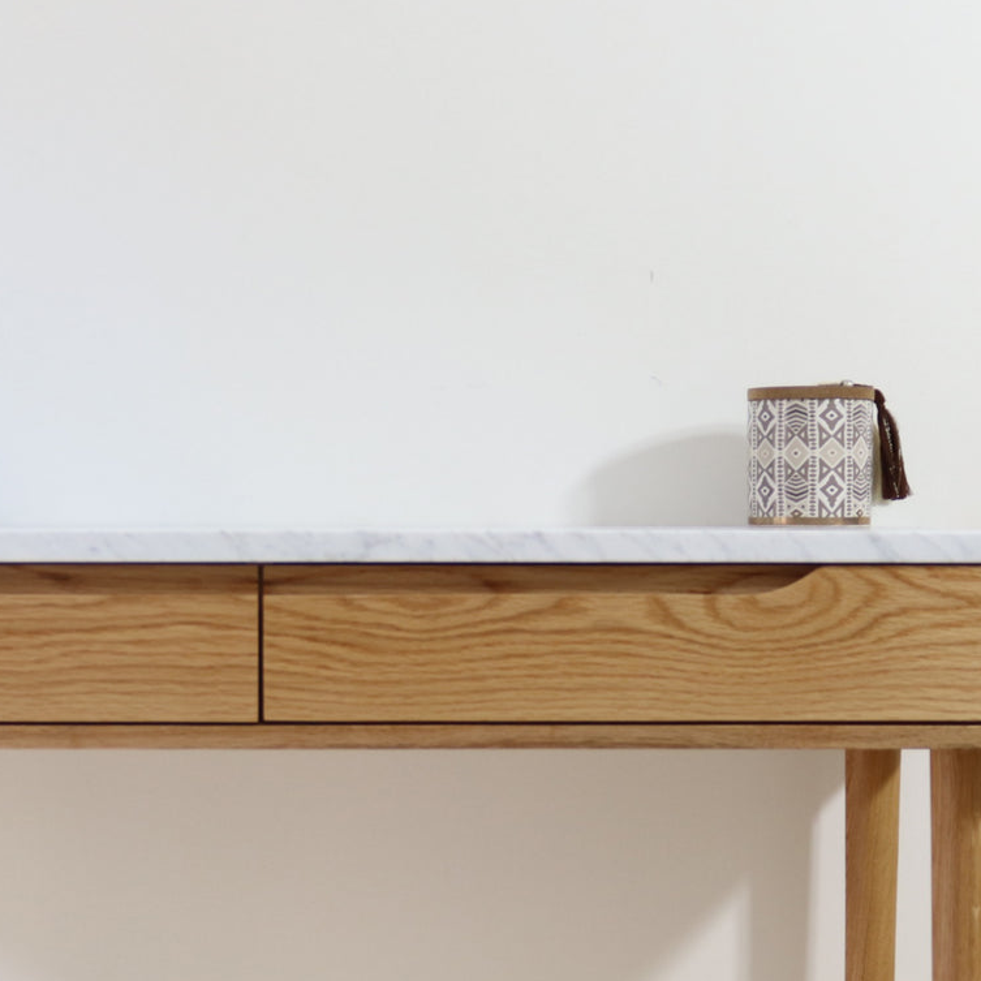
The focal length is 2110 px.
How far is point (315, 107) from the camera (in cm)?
167.5
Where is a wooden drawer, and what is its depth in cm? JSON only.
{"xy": [670, 645], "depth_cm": 130.4}
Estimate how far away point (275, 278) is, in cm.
167.9
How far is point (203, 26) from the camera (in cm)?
167.5
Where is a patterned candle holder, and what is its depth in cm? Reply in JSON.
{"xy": [810, 454], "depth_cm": 156.0}
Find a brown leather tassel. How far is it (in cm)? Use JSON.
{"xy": [890, 454], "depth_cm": 160.3}
